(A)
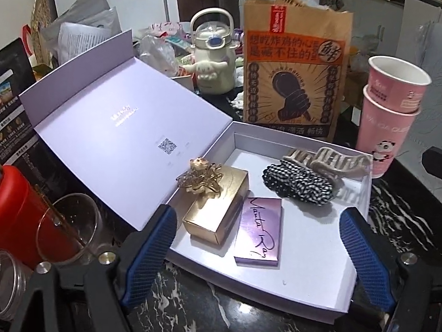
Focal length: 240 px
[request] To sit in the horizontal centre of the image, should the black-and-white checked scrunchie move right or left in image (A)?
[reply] left
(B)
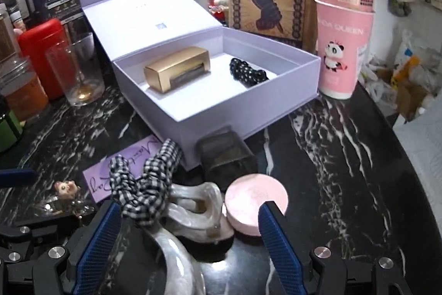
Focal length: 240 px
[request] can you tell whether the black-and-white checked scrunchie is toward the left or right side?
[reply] left
